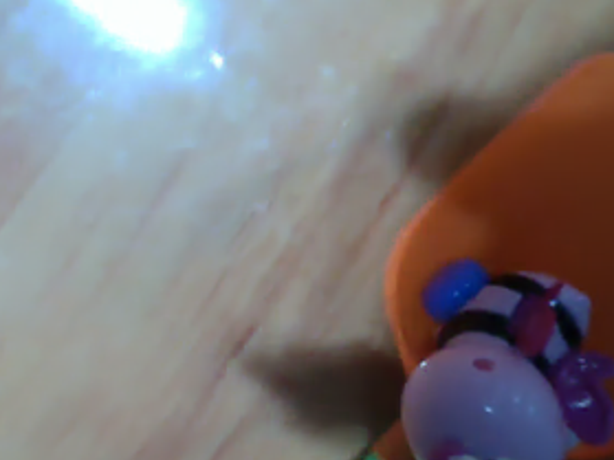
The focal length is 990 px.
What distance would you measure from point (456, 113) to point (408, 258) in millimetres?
52

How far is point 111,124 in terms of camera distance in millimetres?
312

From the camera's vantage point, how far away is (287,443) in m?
0.33

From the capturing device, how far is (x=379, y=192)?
0.32m

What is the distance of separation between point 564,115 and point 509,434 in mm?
92

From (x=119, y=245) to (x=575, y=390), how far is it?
147 mm

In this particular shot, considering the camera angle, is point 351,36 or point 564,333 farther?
point 351,36

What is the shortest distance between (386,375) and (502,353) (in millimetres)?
67

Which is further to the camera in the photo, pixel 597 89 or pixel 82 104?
pixel 82 104

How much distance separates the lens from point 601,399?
28.2cm

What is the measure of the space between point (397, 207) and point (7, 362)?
13.6 cm

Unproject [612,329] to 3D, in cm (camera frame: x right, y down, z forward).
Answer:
(9.1, 3.0, 29.7)

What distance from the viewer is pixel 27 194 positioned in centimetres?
31.4

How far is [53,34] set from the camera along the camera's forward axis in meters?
0.31

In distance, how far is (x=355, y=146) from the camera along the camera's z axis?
0.32m

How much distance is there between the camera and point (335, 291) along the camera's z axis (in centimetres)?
32.4

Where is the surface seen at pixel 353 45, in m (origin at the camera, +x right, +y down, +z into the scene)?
(0.014, -0.057, 0.312)

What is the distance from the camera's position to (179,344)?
0.32m

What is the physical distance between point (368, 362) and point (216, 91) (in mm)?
101

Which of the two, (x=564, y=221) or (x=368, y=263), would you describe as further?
(x=368, y=263)

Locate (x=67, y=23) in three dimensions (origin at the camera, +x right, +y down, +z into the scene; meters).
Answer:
(-0.073, -0.063, 0.306)
